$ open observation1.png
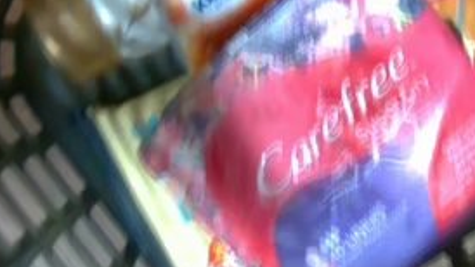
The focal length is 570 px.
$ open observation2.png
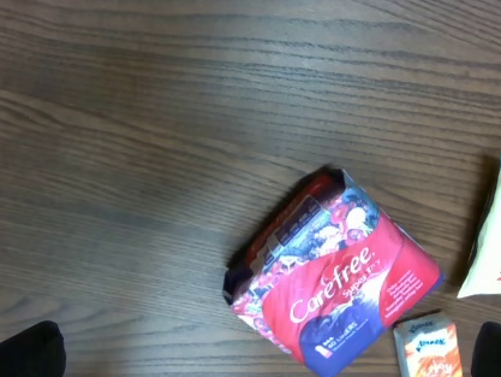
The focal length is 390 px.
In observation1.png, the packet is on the right.
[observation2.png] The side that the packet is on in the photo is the right.
